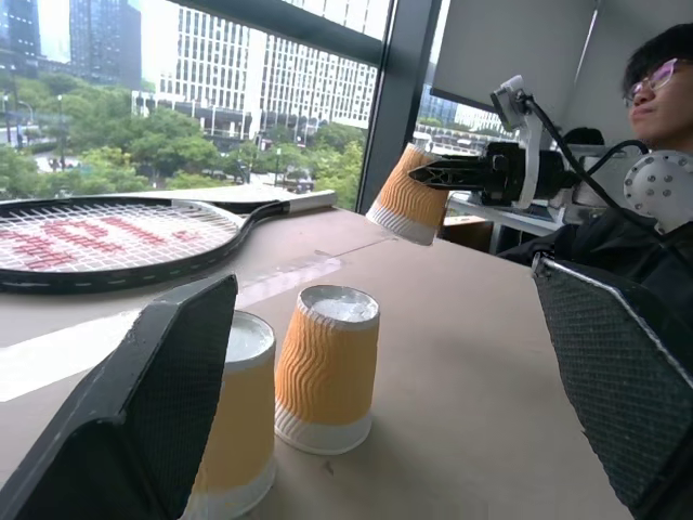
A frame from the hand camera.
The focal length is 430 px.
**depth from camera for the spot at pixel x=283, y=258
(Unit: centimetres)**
55.2 centimetres

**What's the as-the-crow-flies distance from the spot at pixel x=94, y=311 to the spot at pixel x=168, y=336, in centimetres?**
34.4 centimetres

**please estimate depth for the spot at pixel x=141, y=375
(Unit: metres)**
0.061 metres

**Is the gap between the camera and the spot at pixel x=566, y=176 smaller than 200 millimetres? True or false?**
false

